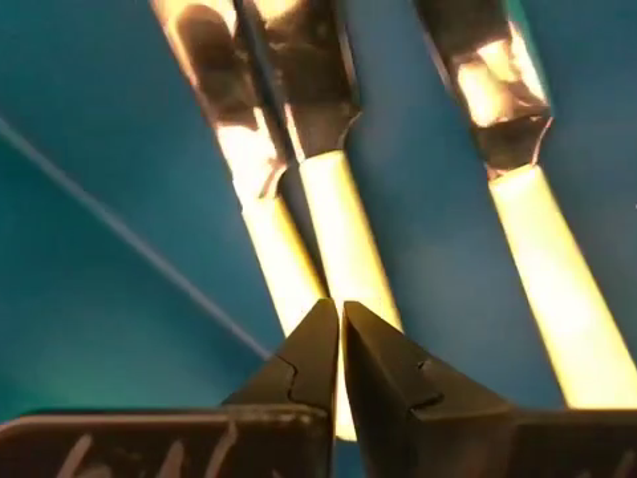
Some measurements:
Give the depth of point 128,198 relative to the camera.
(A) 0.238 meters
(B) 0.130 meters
B
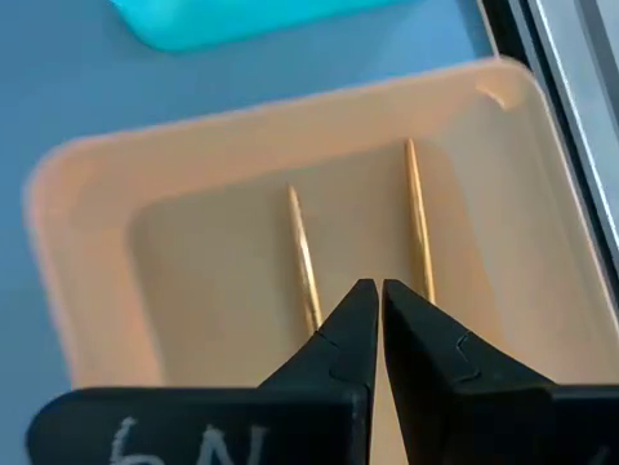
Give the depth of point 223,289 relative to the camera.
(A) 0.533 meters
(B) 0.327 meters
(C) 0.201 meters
C
